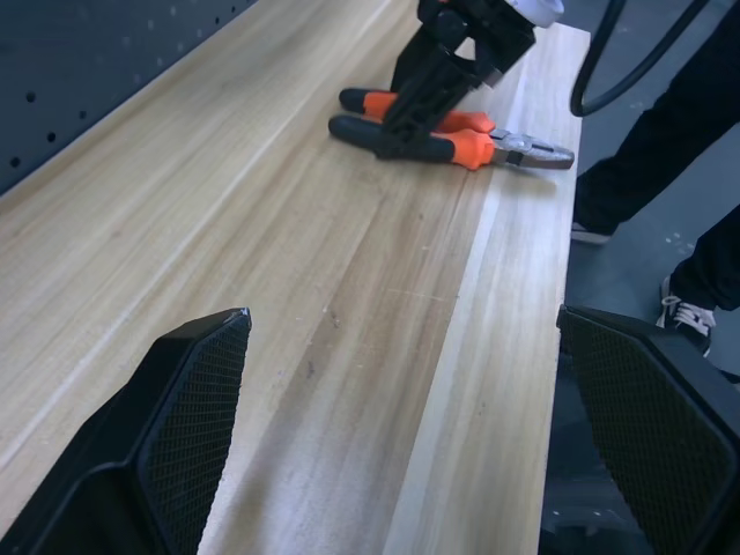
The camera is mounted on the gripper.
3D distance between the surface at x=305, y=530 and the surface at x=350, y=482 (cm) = 2.3
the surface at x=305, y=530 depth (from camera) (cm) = 16.1
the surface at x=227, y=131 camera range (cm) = 28.1
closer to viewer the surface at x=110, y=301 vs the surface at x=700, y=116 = surface at x=110, y=301
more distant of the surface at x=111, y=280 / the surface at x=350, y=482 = surface at x=111, y=280
